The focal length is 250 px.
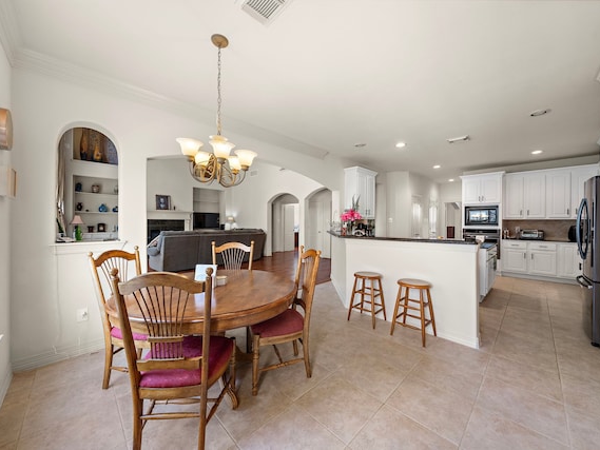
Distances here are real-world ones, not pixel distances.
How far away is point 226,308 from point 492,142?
488cm

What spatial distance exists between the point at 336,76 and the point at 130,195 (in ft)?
7.67

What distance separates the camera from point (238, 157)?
7.70 ft

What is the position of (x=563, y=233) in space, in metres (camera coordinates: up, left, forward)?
(-0.18, -5.64, 5.30)

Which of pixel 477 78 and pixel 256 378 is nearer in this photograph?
pixel 256 378

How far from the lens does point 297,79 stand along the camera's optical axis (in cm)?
239

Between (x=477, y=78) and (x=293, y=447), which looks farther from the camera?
(x=477, y=78)

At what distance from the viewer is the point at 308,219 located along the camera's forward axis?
321 inches

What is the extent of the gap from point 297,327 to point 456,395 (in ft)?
3.98

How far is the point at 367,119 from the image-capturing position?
10.9 feet

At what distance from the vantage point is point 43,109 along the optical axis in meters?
2.14

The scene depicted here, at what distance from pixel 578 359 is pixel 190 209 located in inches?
377

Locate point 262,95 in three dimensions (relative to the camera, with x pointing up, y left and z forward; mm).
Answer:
(1392, 404, 2684)

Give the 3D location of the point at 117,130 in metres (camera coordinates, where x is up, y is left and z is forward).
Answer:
(0.94, 1.79, 2.48)

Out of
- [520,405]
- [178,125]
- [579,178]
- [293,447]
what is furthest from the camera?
[579,178]

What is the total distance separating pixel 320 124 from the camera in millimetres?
3484

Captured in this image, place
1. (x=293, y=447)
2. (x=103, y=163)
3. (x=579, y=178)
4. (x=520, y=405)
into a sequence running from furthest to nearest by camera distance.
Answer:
(x=103, y=163), (x=579, y=178), (x=520, y=405), (x=293, y=447)

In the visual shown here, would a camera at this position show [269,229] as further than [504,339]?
Yes

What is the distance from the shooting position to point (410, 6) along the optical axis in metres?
1.57

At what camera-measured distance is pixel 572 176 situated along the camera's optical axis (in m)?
4.89

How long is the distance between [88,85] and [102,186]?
6310 millimetres

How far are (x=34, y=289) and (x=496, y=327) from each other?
4.65 metres

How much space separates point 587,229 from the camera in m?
2.59
